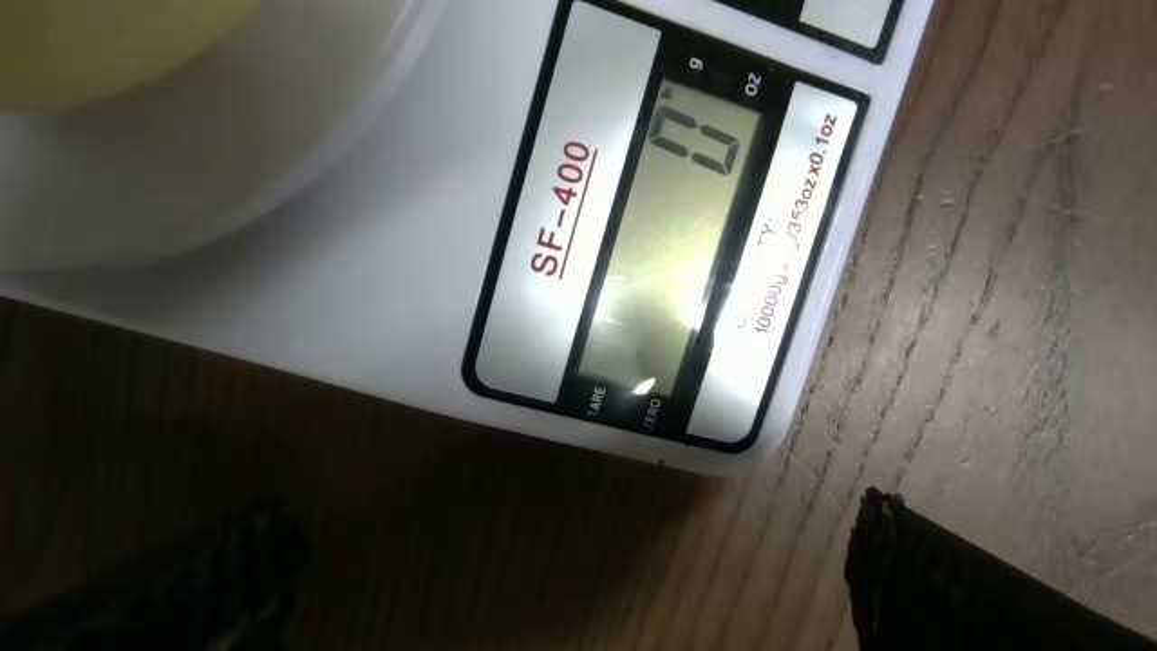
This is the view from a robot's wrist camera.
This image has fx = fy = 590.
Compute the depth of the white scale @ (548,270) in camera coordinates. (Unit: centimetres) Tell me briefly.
From where the picture was taken, the white scale @ (548,270) is about 9.9 cm away.
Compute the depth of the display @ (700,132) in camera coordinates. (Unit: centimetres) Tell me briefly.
From where the picture was taken, the display @ (700,132) is about 10.0 cm away.
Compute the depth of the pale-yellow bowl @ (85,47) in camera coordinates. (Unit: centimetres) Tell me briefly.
From where the picture was taken, the pale-yellow bowl @ (85,47) is about 7.5 cm away.
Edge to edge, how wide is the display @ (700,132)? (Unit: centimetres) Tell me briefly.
The physical width of the display @ (700,132) comes out to 1.8 cm.
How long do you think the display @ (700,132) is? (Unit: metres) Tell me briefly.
Judging from the image, the display @ (700,132) is about 0.052 m long.
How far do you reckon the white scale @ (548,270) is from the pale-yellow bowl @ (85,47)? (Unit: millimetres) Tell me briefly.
Going straight from the white scale @ (548,270) to the pale-yellow bowl @ (85,47) covers 69 mm.
